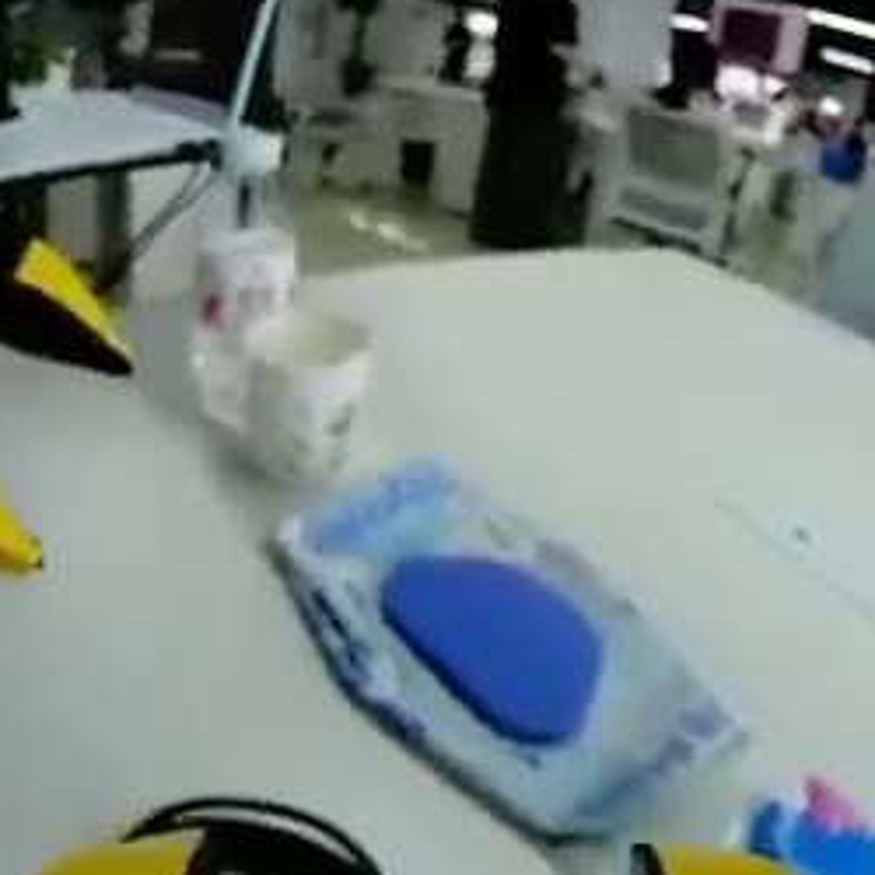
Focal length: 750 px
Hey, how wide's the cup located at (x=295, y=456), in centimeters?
Probably around 5.8 centimeters.
